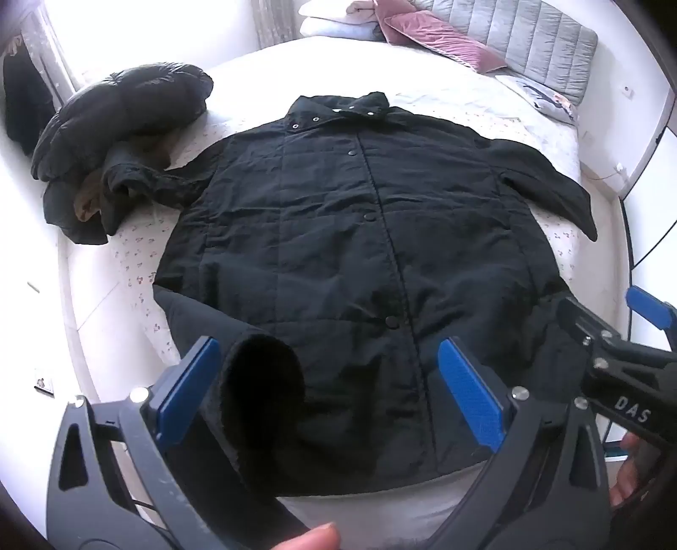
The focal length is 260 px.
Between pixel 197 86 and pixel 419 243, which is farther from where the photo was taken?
pixel 197 86

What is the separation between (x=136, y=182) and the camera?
0.299 meters

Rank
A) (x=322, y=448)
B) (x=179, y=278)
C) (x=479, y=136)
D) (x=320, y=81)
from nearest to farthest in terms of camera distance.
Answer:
1. (x=322, y=448)
2. (x=179, y=278)
3. (x=479, y=136)
4. (x=320, y=81)

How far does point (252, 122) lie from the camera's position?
1.997 feet

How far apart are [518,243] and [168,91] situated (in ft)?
2.558

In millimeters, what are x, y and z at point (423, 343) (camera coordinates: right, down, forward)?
(101, 78, 261)

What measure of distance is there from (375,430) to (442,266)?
21.6cm

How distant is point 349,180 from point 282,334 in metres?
0.267

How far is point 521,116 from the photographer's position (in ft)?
2.150

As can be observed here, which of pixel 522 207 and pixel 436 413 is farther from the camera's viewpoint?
pixel 522 207

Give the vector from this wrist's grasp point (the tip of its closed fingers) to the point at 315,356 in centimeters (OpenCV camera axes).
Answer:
(-1.5, 5.3, 12.8)

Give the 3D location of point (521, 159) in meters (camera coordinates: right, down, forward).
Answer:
(0.409, -0.239, 0.408)

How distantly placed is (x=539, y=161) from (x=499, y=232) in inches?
10.95

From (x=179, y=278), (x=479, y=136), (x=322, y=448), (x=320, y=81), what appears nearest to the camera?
(x=322, y=448)

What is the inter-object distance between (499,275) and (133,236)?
623mm

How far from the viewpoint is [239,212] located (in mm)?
381

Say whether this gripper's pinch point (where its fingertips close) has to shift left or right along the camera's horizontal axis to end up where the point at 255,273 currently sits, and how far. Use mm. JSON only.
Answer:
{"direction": "left", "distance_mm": 95}

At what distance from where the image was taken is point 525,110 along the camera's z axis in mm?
703

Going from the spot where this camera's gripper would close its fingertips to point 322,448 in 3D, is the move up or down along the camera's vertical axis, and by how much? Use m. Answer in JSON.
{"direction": "down", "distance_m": 0.138}

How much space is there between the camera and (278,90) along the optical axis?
2.452 ft

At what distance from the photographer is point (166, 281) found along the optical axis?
311mm

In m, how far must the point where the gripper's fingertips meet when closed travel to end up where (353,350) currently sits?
0.140

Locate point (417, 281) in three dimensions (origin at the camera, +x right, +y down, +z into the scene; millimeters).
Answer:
(107, 13, 306)

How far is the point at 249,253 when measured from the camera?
342 millimetres

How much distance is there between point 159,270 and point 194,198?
142 millimetres

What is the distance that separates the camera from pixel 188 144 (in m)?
0.581

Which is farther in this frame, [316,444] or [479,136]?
[479,136]
